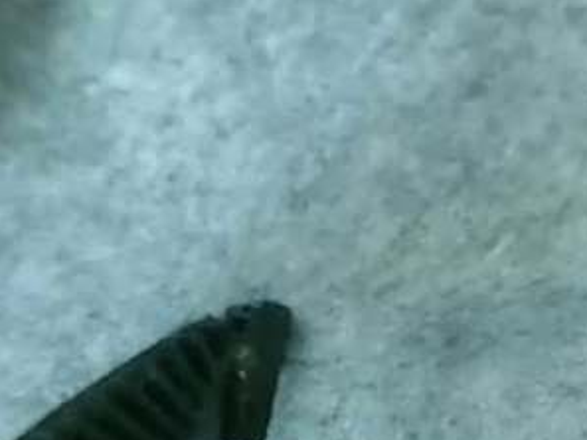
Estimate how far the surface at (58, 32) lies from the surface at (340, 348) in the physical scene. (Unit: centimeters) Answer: 5.6
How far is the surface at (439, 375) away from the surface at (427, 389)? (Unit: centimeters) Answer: 0.3
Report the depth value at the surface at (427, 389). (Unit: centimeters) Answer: 12.4
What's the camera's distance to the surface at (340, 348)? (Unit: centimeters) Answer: 11.5
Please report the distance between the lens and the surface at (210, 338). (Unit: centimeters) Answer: 10.5
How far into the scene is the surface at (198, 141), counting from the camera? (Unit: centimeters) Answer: 8.9
